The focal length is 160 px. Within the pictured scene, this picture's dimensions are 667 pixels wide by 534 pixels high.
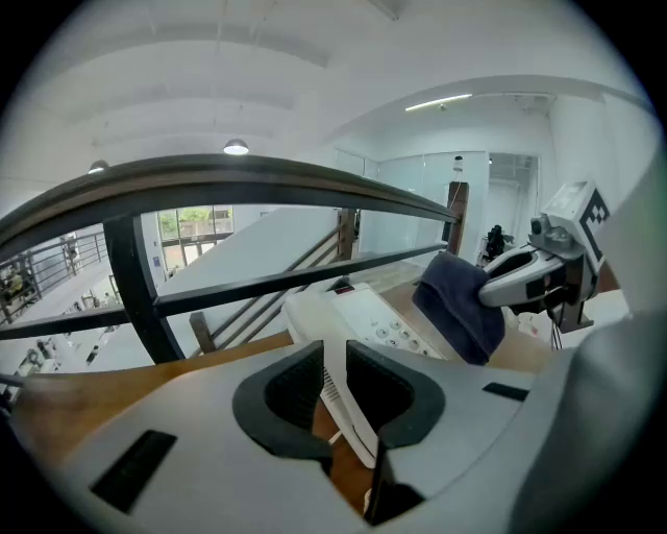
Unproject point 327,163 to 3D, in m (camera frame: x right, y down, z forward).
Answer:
(-0.204, -2.530, 3.421)

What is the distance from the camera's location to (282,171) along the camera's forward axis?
24.5 centimetres

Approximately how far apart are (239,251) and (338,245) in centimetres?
150.0

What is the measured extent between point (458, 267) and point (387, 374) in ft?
0.549

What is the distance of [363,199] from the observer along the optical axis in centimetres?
38.3

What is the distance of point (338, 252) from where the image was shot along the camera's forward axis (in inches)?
103.89

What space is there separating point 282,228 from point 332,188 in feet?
6.027

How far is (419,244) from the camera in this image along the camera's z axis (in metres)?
3.750

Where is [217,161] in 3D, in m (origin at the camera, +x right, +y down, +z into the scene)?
(-0.182, -0.162, 0.180)

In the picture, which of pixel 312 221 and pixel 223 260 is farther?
pixel 312 221

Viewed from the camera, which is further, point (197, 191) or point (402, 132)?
point (402, 132)

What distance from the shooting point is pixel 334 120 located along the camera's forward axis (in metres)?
2.257

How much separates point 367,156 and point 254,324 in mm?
5001

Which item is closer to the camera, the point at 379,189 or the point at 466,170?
the point at 379,189

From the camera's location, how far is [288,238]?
80.31 inches

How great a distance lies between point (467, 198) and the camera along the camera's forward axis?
1.133 metres

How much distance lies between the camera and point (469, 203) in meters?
2.749

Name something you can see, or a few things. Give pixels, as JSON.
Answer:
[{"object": "telephone", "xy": [368, 325]}]
